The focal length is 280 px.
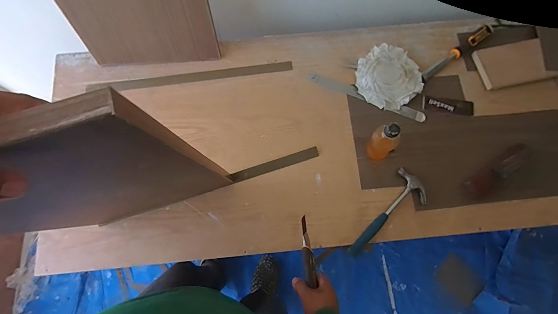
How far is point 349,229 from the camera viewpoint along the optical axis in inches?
26.97

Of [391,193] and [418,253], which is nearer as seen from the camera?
[391,193]

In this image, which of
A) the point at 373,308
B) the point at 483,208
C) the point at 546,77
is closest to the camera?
the point at 483,208

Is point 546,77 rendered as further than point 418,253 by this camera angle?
No

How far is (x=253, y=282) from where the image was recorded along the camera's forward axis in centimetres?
119.7

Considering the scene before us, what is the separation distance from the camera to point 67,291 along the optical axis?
122.4 centimetres

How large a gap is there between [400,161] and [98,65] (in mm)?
872

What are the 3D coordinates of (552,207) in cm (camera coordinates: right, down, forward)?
(66.7, 12.3, 68.8)

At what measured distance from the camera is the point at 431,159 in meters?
0.732

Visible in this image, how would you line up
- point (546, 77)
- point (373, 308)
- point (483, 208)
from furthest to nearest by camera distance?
point (373, 308), point (546, 77), point (483, 208)

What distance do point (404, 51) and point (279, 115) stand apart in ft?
1.305

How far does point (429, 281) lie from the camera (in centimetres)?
119.7

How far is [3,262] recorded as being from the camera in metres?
1.122

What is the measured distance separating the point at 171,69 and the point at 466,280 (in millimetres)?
1404

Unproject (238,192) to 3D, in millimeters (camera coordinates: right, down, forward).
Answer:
(-103, 89, 712)

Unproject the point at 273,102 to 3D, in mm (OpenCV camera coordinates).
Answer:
(-14, -150, 779)

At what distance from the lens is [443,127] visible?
0.753 metres

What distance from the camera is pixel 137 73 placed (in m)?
0.796

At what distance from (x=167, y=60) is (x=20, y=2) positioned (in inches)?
30.81

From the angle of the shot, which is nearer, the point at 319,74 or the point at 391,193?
the point at 391,193

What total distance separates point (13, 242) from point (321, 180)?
4.223ft

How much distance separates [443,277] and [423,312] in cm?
17.0

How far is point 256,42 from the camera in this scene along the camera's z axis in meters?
0.823
